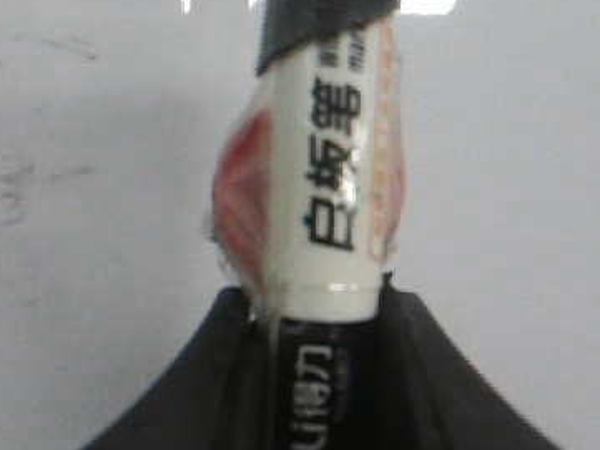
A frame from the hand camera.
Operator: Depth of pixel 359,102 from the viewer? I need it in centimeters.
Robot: Approx. 10.5 centimeters
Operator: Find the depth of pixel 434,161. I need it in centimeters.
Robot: Approx. 19.7 centimeters
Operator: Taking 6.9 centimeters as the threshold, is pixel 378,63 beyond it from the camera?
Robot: Yes
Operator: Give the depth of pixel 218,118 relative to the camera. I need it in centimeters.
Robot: Approx. 18.5 centimeters
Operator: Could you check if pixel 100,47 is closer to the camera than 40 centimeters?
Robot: Yes
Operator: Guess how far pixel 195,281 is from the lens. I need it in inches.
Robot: Approx. 7.5 inches
